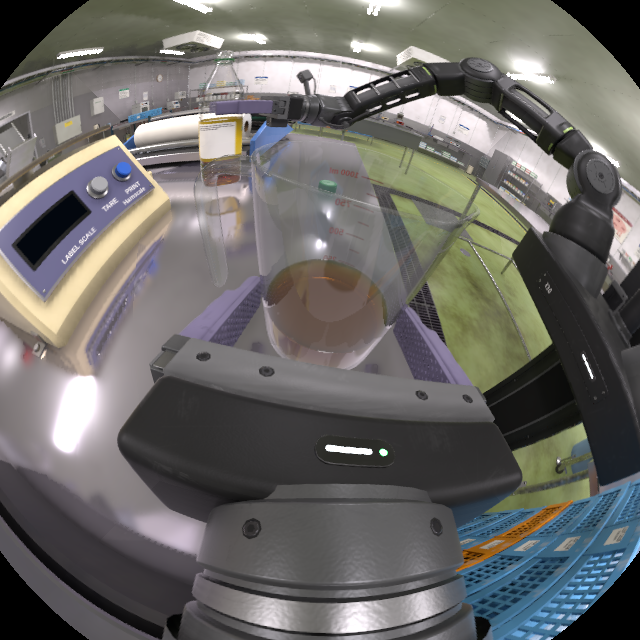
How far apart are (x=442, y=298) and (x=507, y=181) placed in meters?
8.053

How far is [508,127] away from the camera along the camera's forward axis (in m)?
4.584

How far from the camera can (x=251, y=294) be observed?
152 mm

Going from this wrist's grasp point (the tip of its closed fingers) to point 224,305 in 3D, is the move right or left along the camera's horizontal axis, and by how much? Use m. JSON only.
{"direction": "left", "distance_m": 0.060}

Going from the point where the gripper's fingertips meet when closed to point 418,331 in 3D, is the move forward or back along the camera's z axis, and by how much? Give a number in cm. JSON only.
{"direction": "back", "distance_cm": 4.0}

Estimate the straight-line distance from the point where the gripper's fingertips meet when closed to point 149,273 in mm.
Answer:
215

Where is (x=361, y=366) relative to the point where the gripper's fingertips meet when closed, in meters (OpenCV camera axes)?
(0.027, 0.052, 0.015)

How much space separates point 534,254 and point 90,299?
650 mm

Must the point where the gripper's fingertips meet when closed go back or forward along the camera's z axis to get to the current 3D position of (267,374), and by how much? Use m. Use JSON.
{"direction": "back", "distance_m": 0.118}

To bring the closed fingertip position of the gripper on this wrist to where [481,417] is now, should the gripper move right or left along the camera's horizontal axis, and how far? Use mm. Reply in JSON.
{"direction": "right", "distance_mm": 47}

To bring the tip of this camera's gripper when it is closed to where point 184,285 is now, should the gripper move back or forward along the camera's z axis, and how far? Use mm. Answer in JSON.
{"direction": "forward", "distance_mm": 37}

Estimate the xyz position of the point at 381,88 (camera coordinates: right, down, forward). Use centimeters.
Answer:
(12.8, -48.1, 31.5)

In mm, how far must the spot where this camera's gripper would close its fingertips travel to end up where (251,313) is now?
62

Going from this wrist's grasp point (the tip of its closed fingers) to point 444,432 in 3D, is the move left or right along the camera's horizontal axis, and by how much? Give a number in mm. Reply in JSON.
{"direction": "right", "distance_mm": 27}

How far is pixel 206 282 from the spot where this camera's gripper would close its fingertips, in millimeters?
138

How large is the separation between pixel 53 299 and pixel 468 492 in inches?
13.00

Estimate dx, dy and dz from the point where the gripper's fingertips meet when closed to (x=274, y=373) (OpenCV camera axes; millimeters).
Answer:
(-22, 27, -117)

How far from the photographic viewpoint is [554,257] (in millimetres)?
233

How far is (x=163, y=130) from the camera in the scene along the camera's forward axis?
15.58 inches

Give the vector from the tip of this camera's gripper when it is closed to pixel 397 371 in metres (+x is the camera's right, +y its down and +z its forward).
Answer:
(0.061, 0.058, 0.017)
